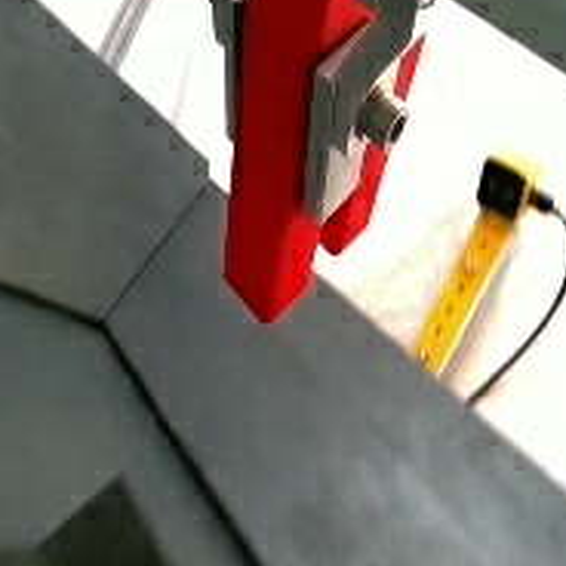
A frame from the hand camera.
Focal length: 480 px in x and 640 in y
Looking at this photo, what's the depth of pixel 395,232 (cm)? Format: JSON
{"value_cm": 57.3}
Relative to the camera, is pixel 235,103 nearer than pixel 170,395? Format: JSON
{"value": true}
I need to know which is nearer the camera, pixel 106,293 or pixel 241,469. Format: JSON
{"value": "pixel 241,469"}
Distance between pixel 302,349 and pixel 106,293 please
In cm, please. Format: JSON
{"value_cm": 18.7}
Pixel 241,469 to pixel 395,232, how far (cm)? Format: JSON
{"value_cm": 31.0}
